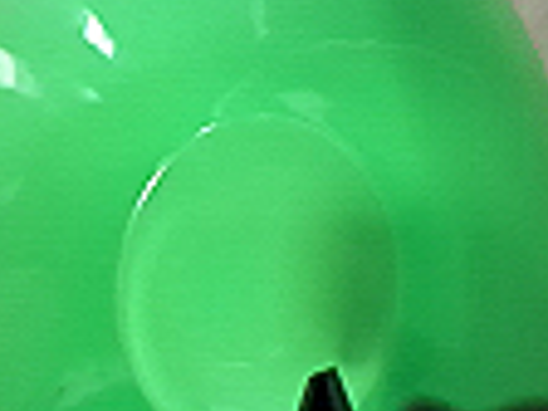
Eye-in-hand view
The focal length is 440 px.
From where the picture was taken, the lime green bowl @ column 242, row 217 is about 7 inches away.
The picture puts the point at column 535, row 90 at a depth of 4 inches.
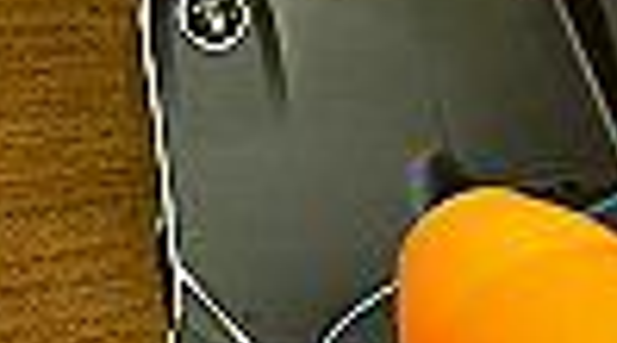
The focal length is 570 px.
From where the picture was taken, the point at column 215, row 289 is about 16 inches away.
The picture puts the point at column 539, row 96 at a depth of 21 inches.
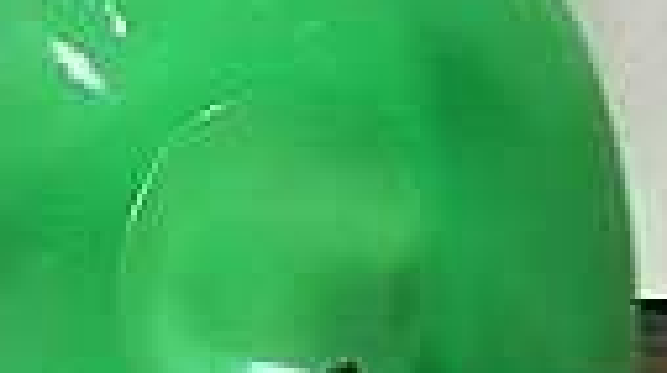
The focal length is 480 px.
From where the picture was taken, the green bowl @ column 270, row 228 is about 7 inches away.
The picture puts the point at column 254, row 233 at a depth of 8 inches.
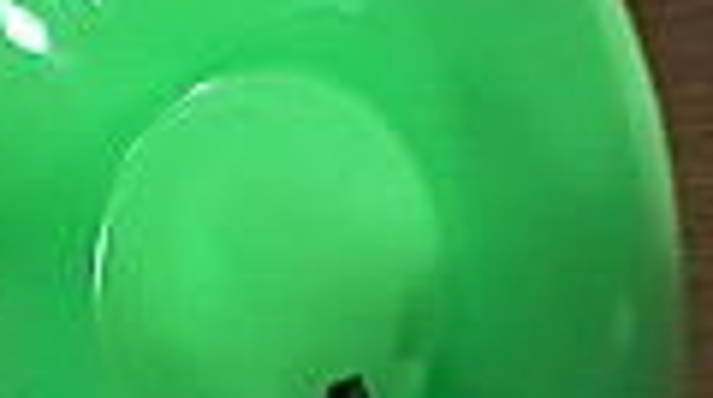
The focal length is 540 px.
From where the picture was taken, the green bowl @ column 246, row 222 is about 7 inches away.
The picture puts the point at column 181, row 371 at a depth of 7 inches.
